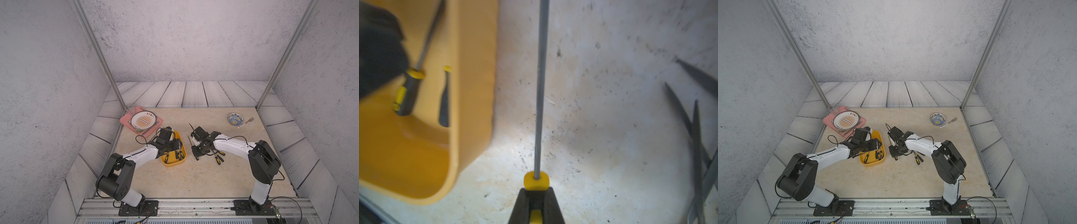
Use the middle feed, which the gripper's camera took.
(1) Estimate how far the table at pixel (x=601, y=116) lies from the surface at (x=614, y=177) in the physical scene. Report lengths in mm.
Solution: about 59 millimetres
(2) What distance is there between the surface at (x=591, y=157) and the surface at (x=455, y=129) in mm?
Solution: about 123 millimetres
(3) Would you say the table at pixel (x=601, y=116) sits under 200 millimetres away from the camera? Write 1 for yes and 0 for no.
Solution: 1
